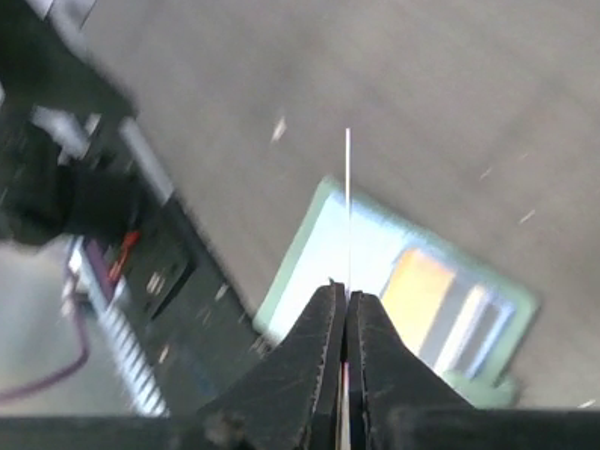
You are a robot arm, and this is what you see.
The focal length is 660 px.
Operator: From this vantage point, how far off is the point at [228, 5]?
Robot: about 52.4 centimeters
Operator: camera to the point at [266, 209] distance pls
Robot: about 45.3 centimeters
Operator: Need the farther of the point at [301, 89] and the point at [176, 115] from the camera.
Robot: the point at [176, 115]
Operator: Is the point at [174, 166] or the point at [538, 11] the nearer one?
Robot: the point at [538, 11]
